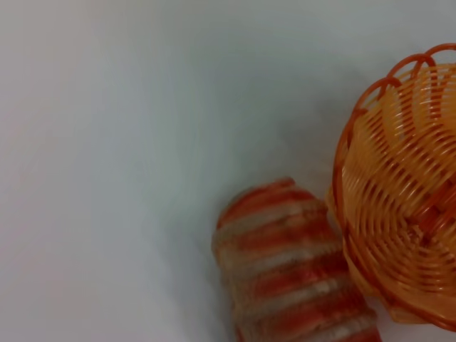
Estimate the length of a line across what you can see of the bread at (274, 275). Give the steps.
True span: about 5.4 cm
Edges: (225, 289), (343, 257)
Span in pixels = sqrt((343 - 225)^2 + (289 - 257)^2) = 122 px
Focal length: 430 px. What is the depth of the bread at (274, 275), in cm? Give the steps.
Depth = focal length * true span / span in pixels = 430 * 5.4 / 122 = 19.0 cm
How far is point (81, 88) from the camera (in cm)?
23.8
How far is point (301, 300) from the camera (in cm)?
17.9
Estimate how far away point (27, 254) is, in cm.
20.0
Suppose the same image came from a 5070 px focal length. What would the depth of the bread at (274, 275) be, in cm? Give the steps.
Depth = focal length * true span / span in pixels = 5070 * 5.4 / 122 = 224.4 cm
